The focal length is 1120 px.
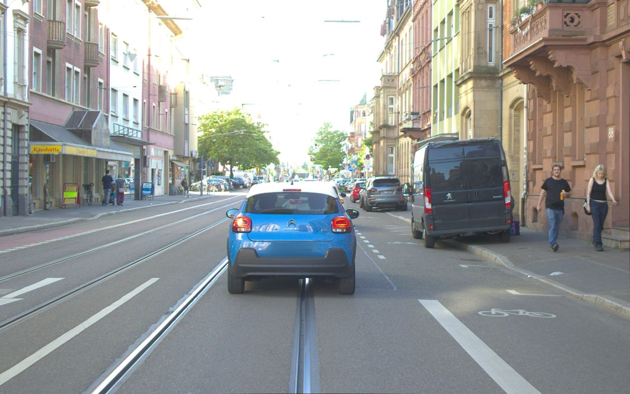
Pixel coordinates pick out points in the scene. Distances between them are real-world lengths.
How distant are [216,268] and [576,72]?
41.7 feet

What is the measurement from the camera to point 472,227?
26.0m

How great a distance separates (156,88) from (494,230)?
55049mm

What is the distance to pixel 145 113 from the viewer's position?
74.3 meters

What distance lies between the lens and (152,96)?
7588 centimetres

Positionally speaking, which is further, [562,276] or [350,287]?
[562,276]

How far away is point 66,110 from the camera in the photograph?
1991 inches

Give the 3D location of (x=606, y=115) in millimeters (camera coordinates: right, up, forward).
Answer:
(6617, 1728, 25365)

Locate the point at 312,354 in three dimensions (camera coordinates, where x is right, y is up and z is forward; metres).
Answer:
(0.00, -1.45, 10.20)

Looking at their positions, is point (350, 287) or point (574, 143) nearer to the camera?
point (350, 287)

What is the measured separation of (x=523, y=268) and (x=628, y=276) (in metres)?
3.61

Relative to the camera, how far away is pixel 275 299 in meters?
14.2

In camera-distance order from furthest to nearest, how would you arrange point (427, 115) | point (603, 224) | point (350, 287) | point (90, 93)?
1. point (427, 115)
2. point (90, 93)
3. point (603, 224)
4. point (350, 287)

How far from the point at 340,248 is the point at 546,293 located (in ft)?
11.9

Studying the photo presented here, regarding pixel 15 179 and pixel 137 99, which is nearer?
pixel 15 179

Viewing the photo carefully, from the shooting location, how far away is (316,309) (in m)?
13.8

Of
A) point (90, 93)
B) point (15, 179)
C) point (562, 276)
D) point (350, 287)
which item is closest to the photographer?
point (350, 287)

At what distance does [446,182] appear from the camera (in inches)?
1025

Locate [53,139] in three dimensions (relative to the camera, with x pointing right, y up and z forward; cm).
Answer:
(-1044, 214, 4522)

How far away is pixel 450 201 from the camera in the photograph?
85.4 feet

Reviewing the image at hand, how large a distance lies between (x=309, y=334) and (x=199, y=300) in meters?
3.09

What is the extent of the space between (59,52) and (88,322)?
132 ft

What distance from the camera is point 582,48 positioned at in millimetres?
25686
